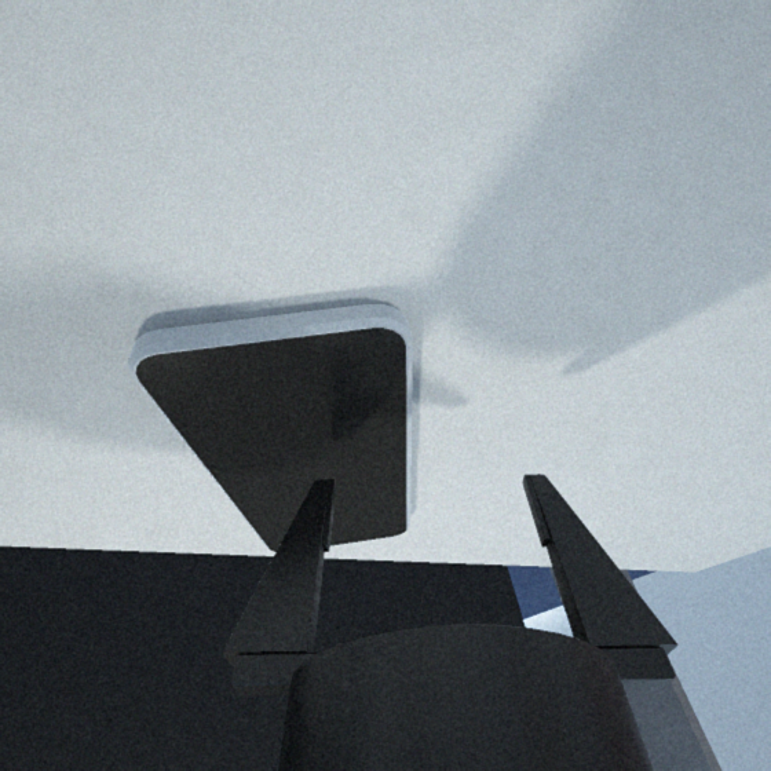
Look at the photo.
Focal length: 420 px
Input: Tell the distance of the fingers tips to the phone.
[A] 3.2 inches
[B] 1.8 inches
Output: B
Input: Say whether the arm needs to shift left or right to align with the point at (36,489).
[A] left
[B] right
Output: A
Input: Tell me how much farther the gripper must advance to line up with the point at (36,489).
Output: 0.4 inches
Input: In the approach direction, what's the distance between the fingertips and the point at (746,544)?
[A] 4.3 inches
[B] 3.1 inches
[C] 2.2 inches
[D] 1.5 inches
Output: A
